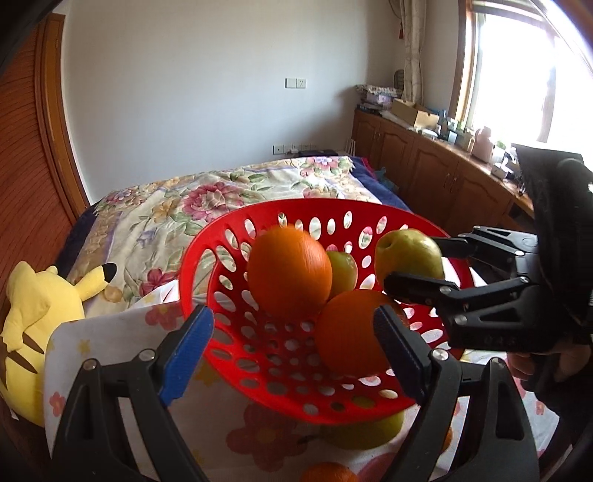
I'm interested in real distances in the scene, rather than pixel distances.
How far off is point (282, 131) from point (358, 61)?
963 millimetres

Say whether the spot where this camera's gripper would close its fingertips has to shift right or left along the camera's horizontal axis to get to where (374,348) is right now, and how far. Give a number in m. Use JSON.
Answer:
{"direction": "right", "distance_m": 0.054}

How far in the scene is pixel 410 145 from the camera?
4.346ft

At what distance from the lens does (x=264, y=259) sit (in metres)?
0.189

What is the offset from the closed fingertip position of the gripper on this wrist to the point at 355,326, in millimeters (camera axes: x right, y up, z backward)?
(43, -22, -18)

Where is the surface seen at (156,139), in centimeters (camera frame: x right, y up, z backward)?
(-108.3, 83.8, -140.7)

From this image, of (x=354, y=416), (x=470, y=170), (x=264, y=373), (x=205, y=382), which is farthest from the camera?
(x=470, y=170)

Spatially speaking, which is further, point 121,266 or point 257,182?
point 257,182

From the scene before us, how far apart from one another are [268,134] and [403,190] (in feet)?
3.838

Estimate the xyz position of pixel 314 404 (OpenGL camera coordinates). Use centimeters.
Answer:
(1.2, -10.1, -11.9)

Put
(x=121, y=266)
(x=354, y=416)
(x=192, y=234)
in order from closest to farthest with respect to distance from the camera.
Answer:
(x=354, y=416) < (x=121, y=266) < (x=192, y=234)

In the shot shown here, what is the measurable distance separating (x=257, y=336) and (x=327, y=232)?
14.4 cm

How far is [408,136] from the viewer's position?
1307 millimetres

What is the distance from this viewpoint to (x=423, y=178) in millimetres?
1305

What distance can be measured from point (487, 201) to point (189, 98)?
80.89 inches

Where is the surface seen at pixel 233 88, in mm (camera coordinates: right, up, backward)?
(-462, 1190, -1367)

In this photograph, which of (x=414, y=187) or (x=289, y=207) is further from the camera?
(x=414, y=187)

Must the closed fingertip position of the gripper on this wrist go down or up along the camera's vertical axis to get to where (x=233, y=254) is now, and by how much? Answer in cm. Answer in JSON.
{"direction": "up", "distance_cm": 2.7}

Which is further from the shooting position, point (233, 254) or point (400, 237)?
point (233, 254)

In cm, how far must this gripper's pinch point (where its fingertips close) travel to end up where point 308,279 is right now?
5.4

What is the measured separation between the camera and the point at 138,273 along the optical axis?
585 mm

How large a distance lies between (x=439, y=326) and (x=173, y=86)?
6.218 ft

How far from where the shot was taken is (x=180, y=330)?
8.4 centimetres

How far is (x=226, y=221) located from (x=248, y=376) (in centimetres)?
14.1

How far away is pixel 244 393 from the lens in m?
0.097

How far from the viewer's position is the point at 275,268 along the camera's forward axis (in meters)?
0.183

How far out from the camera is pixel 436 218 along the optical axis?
50.49 inches
